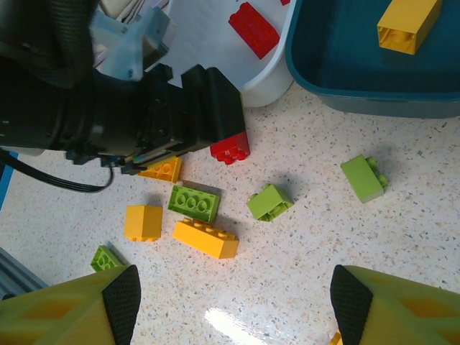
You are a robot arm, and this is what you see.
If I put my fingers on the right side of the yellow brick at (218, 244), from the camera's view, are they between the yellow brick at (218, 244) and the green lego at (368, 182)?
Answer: Yes
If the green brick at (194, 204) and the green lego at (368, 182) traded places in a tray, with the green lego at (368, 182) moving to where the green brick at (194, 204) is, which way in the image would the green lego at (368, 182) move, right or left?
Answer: Left
